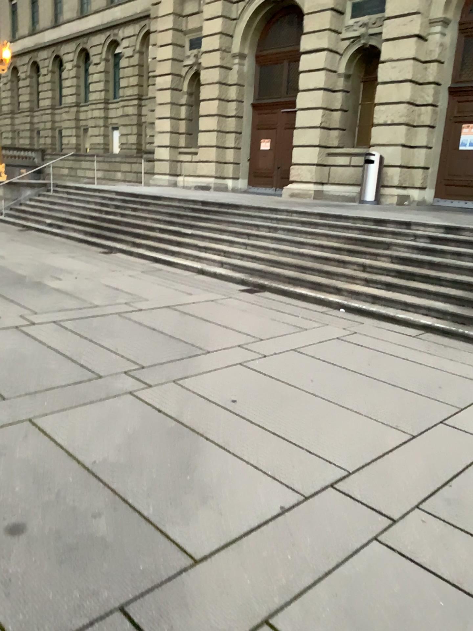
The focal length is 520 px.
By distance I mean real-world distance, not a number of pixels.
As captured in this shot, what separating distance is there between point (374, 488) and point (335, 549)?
61 centimetres

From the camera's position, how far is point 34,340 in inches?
193

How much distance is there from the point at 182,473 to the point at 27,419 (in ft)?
3.92

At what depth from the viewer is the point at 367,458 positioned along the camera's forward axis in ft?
10.5

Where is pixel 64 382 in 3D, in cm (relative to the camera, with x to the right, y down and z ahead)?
(-132, 57, 404)

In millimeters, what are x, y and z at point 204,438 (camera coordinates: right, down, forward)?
(-196, 821, 3299)

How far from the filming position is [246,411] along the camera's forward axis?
3.75 m

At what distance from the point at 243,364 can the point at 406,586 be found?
275cm

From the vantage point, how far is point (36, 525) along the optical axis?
7.82ft

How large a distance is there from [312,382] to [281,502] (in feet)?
6.00

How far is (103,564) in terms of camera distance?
217 cm

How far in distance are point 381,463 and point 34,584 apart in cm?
200

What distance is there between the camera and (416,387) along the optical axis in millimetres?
4438

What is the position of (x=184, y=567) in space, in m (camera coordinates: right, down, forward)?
(-0.21, 1.08, 2.19)

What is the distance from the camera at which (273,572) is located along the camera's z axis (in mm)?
2189

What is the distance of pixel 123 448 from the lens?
3098 millimetres

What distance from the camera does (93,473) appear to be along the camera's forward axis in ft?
9.25

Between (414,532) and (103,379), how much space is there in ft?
8.40
